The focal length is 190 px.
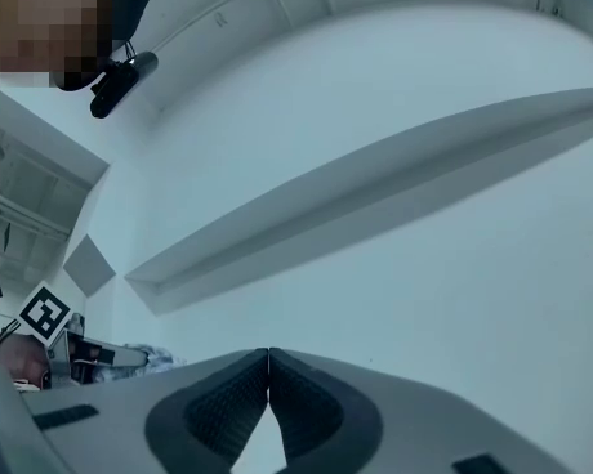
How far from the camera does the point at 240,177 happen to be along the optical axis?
530mm

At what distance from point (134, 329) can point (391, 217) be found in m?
0.925

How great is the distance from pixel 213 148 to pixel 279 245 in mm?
445

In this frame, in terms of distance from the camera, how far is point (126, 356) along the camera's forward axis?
0.586 ft

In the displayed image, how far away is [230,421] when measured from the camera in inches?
2.45

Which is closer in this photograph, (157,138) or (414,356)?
(414,356)

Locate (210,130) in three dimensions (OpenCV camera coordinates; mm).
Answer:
(-352, -464, 740)

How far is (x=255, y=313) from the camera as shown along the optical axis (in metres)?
0.513

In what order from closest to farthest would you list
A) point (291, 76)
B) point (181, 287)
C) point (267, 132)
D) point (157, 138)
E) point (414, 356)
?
point (414, 356)
point (267, 132)
point (181, 287)
point (291, 76)
point (157, 138)

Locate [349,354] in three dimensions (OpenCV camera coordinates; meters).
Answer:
(0.130, 0.267, 0.401)

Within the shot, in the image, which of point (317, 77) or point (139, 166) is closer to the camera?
point (317, 77)

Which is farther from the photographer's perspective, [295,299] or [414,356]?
[295,299]

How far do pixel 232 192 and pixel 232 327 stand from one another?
0.392 meters

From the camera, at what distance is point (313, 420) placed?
6.3 cm

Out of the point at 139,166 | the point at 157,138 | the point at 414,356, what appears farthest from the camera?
the point at 157,138

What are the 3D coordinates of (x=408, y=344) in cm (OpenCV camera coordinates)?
(25.4, 23.1, 37.3)

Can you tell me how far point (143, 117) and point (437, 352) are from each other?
6.793 ft

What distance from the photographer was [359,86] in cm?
53.9

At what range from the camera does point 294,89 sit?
653 mm

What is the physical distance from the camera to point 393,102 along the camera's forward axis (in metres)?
0.466

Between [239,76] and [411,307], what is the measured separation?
136.1 centimetres

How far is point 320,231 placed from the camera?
55.5 centimetres

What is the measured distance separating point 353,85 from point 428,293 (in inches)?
25.09
